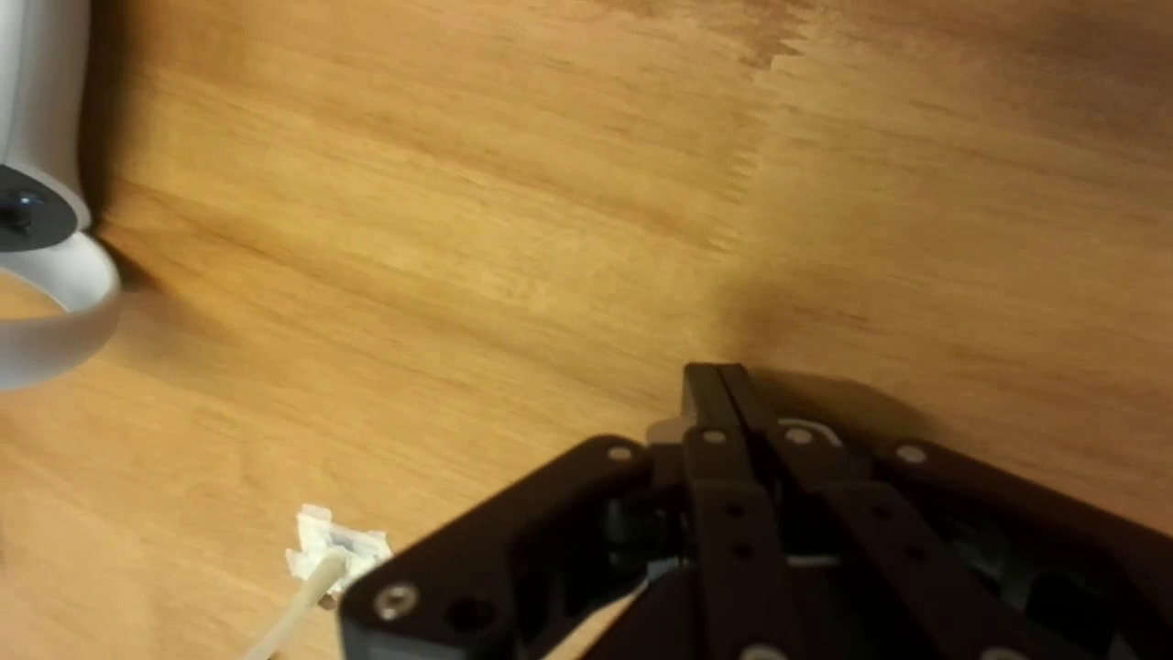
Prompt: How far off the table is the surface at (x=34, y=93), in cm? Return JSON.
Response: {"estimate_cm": 2.2}

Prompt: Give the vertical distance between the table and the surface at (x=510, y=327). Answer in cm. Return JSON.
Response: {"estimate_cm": 0.0}

